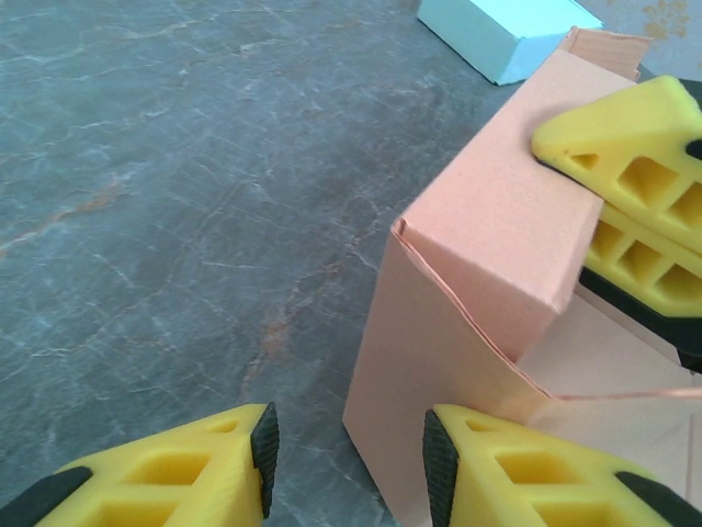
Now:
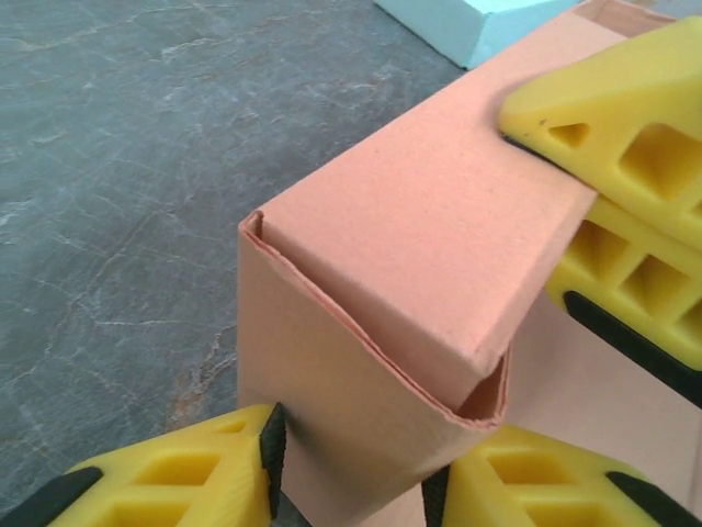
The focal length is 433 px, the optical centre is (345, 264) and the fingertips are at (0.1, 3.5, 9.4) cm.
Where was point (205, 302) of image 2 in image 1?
[286, 256]
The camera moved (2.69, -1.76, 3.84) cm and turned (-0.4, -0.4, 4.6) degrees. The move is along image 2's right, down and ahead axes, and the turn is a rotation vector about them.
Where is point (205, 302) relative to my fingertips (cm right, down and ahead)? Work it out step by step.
In image 1: (286, 256)
Lens distortion: small
Without the rotation = (286, 256) rotated by (0.4, 0.4, -4.6) degrees = (288, 258)
Parallax in x = 288 - 205 = 83 px
Pixels from centre = 288 - 345 = -57 px
Depth = (focal length × move right - pixels from centre × move ahead) / parallax = (433 × 2.69 - (-57) × 3.84) / 83 = (1164.77 - (-218.88)) / 83 = 1383.65 / 83 = 16.7 cm
Right of the camera = (x - centre x) × depth / focal length = (205 - 345) × 16.7 / 433 = -5.4 cm
Down from the camera = (y - centre y) × depth / focal length = (302 - 264) × 16.7 / 433 = 1.5 cm
From the fingertips = (right, down, depth) - fingertips = (-5.4, 1.5, 16.7) - (0.1, 3.5, 9.4) = (-5.5, -2.0, 7.3) cm
Would the fingertips close on that exact spot? no
